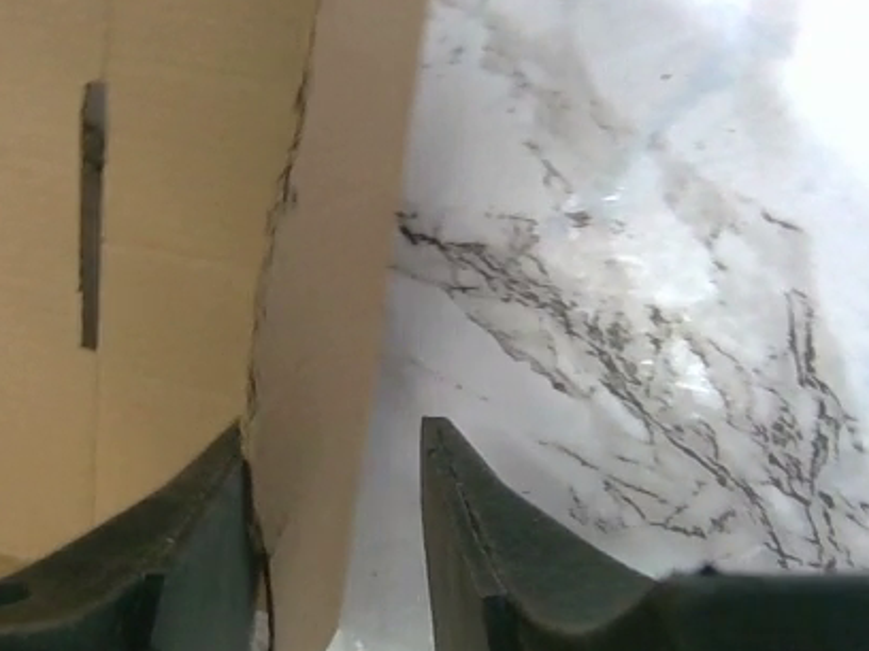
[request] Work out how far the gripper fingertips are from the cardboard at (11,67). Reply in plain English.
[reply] The Euclidean distance from the gripper fingertips to the cardboard at (11,67) is 11.3cm.
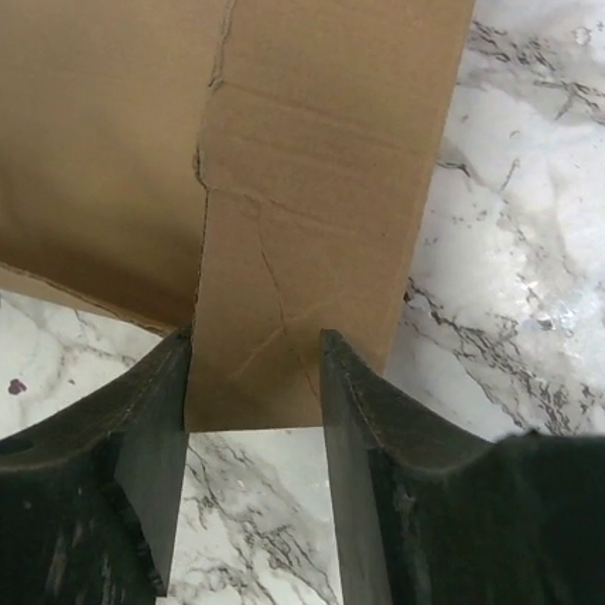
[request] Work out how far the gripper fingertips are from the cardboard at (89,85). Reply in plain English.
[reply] The Euclidean distance from the gripper fingertips to the cardboard at (89,85) is 14.7cm.
